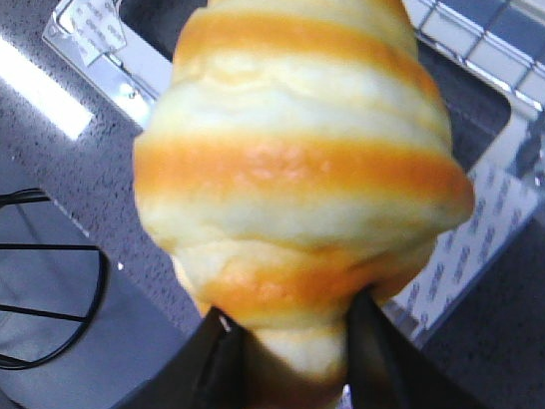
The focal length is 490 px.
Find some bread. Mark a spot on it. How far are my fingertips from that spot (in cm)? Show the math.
Where the fingertips would meet: pixel (296, 338), depth ≈ 11.7 cm
Bread: pixel (300, 181), depth ≈ 9.2 cm
Forward = object depth - fingertip depth = 9.2 - 11.7 = -2.5 cm
Right of the fingertips ≈ 0.0 cm
Down from the fingertips ≈ -3.6 cm
Distance = √(forward² + right² + down²) = √((-2.5)² + 0.0² + (-3.6)²) = 4.4 cm
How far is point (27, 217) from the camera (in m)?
1.362
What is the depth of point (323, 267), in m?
0.096
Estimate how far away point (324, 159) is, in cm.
9.2
